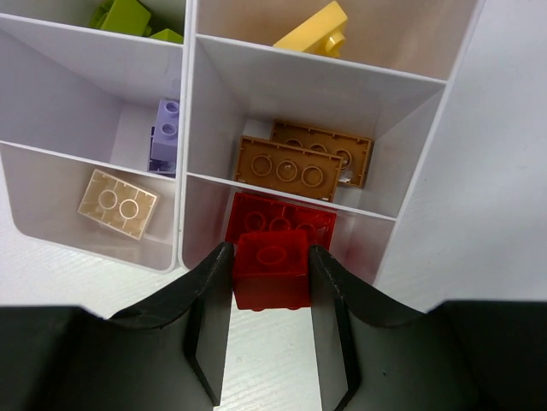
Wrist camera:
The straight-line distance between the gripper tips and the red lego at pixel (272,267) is 0.02 m.
